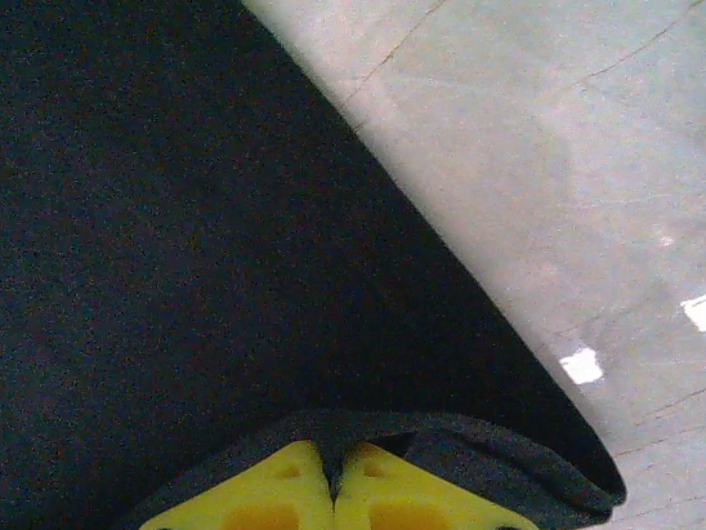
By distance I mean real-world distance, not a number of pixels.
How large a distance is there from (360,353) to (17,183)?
0.386 feet

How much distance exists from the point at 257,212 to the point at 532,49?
7.8 cm

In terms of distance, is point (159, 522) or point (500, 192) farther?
point (500, 192)

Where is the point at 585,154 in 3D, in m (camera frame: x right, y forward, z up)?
(0.053, 0.120, 0.025)

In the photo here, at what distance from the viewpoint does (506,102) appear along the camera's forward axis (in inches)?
4.68

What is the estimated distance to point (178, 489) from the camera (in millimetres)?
180

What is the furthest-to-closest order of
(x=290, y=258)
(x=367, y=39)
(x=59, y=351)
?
(x=59, y=351) > (x=290, y=258) > (x=367, y=39)

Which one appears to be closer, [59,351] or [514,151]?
[514,151]

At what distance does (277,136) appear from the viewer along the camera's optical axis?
5.21 inches

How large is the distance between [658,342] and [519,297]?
37 millimetres

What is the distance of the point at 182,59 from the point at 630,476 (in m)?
0.172

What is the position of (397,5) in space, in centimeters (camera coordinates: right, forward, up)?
(1.0, 11.6, 5.8)

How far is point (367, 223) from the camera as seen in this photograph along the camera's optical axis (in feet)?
0.446

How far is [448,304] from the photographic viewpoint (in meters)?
0.139

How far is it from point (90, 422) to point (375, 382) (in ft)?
0.360

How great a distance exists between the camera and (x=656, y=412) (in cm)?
14.1

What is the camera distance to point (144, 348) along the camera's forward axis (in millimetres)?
163

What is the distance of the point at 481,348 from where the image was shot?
0.464 ft

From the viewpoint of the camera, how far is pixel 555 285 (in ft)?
0.436

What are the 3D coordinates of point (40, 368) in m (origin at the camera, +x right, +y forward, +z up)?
(-0.113, 0.175, -0.037)

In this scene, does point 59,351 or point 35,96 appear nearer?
point 35,96

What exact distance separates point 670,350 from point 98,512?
0.211 metres

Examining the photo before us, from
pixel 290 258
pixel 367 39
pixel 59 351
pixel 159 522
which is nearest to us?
pixel 159 522
